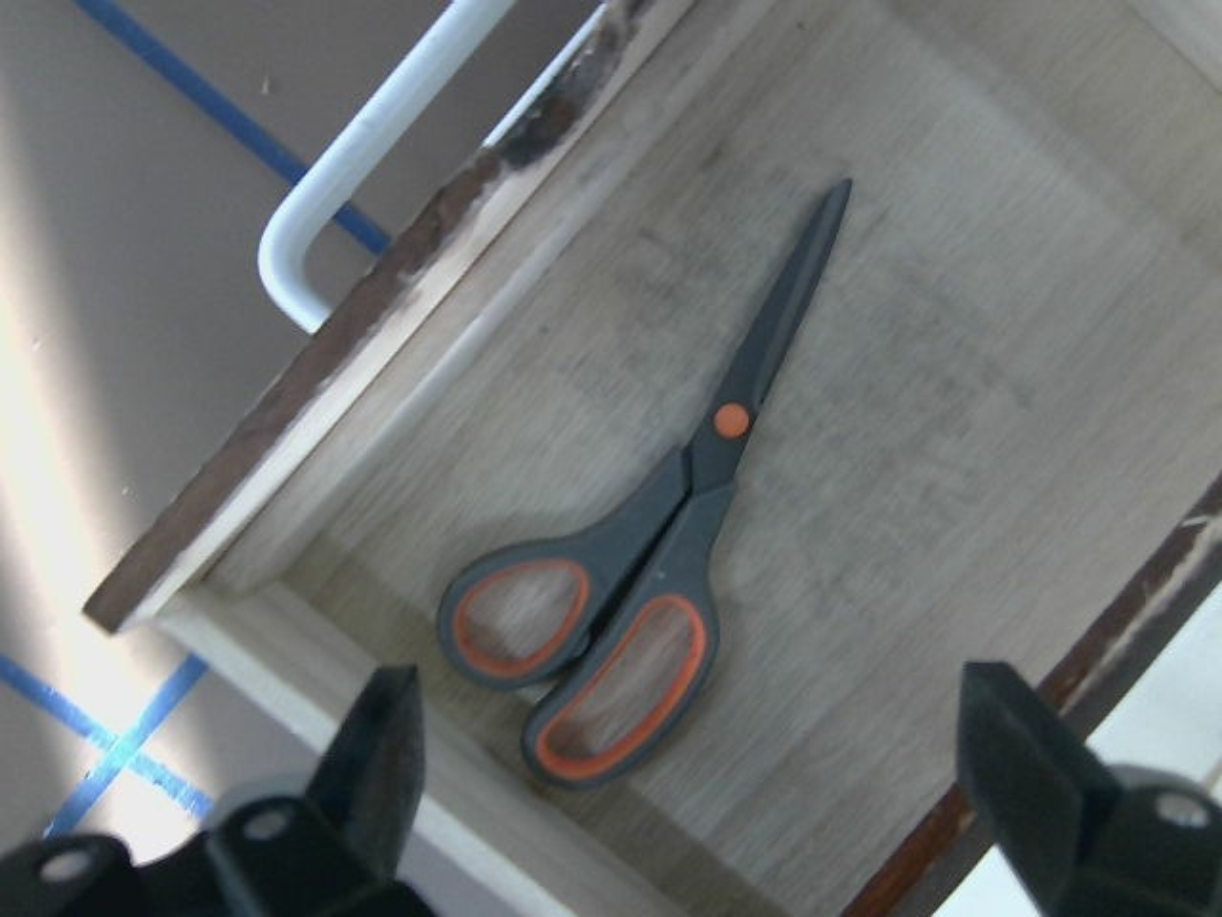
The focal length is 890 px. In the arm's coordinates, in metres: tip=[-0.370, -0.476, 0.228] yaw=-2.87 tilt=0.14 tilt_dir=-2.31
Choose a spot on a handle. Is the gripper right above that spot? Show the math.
Handle: at (631, 688)
Where the gripper would land: (632, 544)
Offset right in the image ≈ -0.001 m
Offset up in the image ≈ -0.044 m
Image right, in the arm's axes = (cos(yaw), sin(yaw)) = (cos(-2.87), sin(-2.87)) = (-0.963, -0.268)
Image up, in the arm's axes = (-sin(yaw), cos(yaw)) = (0.268, -0.963)
Move = offset right × image right + offset up × image up = -0.001 × (-0.963, -0.268) + (-0.044) × (0.268, -0.963) = (-0.011, 0.043) m
Target = tip + move = (-0.370, -0.476) + (-0.011, 0.043) = (-0.381, -0.433) m
Distance to move = √((-0.011)² + 0.043²) = 0.044 m
Lined up (within 0.02 m)? 0.044 ≥ 0.02, so no
